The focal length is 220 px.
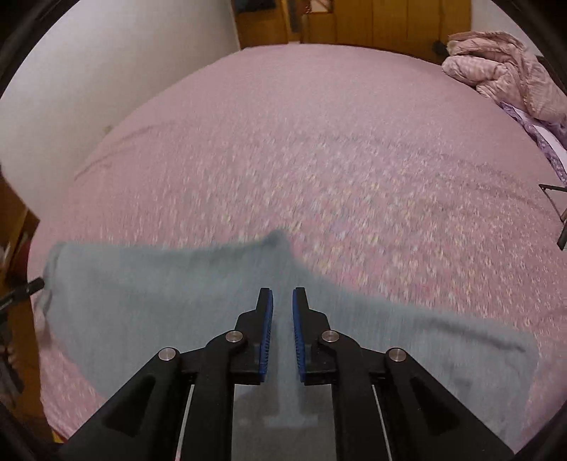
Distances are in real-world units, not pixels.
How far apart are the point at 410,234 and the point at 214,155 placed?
0.845ft

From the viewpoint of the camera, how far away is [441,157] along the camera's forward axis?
0.805 feet

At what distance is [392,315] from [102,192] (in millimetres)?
432

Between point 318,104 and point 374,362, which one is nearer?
point 374,362

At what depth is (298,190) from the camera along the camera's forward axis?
221 mm

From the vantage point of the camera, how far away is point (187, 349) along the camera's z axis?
0.144 meters

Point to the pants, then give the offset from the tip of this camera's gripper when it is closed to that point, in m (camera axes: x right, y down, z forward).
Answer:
(149, 301), offset (-0.125, 0.022, 0.037)

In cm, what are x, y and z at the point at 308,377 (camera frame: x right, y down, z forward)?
(0.9, 5.0, 6.6)

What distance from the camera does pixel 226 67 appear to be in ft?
2.164

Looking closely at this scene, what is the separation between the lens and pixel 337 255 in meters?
0.178

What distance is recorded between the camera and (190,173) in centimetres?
25.6

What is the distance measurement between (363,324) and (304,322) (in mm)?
77

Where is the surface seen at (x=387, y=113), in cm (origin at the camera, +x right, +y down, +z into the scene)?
(19.0, -22.9, 31.8)

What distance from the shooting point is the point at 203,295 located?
163mm

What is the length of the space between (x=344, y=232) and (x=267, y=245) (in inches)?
2.73

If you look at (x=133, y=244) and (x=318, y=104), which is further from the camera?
(x=318, y=104)

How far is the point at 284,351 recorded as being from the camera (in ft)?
0.452

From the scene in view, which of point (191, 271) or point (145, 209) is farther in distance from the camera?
point (145, 209)
